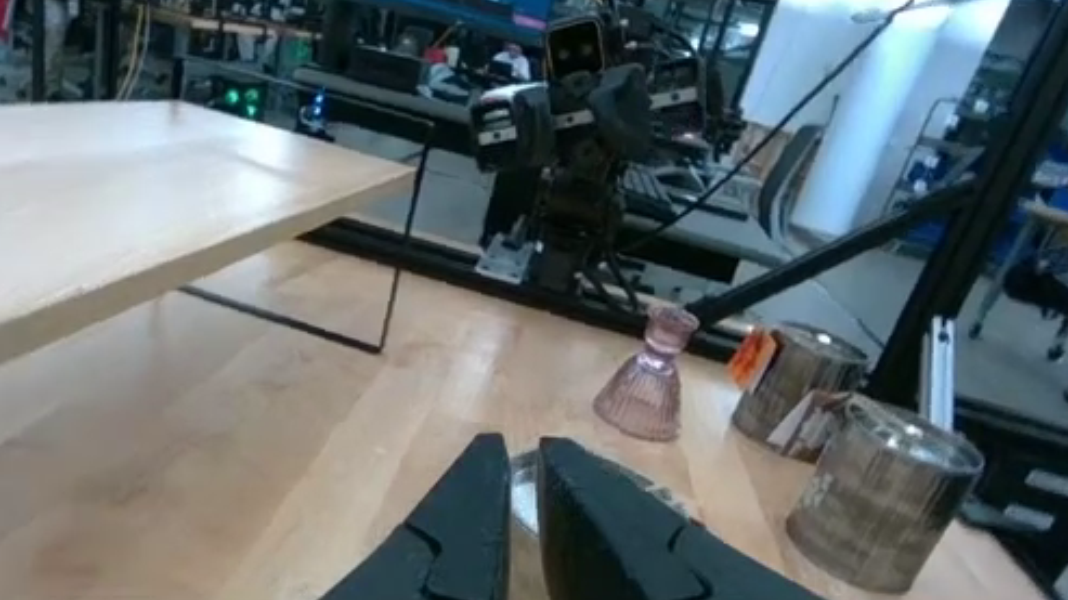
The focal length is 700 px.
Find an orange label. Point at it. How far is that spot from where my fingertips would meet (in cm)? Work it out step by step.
Where the fingertips would meet: at (517, 456), depth ~ 11.0 cm
Orange label: at (752, 358), depth ~ 57.7 cm
Ahead = object depth - fingertip depth = 57.7 - 11.0 = 46.7 cm
Right of the fingertips ~ 23.8 cm
Down from the fingertips ~ 0.1 cm
Straight-line distance = sqrt(ahead**2 + right**2 + down**2) = sqrt(46.7**2 + 23.8**2 + 0.1**2) = 52.4 cm
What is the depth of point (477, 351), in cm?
60.8
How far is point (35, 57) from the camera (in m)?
3.58
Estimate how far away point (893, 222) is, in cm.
66.9
